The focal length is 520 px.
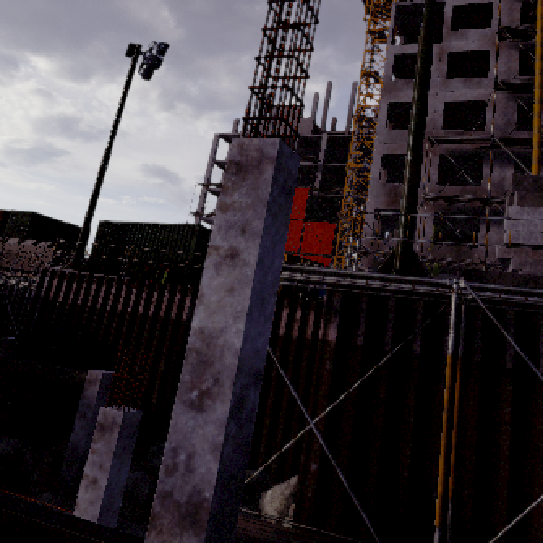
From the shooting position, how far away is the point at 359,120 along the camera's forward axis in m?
49.0

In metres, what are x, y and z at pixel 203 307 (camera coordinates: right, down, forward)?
(-0.67, 0.32, 5.61)

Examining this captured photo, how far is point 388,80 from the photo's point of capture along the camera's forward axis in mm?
35565

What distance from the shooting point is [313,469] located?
9.38m

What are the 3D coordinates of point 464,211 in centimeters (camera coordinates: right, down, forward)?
(1238, -385, 3188)

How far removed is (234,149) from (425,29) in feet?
23.8

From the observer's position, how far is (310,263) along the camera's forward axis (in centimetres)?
2069

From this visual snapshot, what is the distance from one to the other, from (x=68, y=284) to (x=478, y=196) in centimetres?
2367

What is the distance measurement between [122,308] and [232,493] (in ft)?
56.1

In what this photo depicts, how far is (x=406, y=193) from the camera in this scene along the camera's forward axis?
1013 centimetres

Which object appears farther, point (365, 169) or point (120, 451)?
point (365, 169)

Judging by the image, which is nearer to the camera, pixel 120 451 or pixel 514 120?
pixel 120 451

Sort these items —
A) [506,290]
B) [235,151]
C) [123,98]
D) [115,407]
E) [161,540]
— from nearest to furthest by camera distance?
[161,540] → [235,151] → [506,290] → [115,407] → [123,98]

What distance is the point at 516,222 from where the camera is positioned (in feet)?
37.9

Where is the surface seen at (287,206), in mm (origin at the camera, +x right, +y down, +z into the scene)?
(194, -766, 5941)

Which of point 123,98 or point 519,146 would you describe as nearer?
point 123,98

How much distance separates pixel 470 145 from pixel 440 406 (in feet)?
91.7

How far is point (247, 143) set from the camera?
574 centimetres

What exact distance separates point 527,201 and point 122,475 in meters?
10.8

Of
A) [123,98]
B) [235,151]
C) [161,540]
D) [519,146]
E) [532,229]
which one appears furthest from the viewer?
[519,146]

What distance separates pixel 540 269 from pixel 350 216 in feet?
118

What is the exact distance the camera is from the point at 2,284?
120 ft

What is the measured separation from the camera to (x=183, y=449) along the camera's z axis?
5426 millimetres
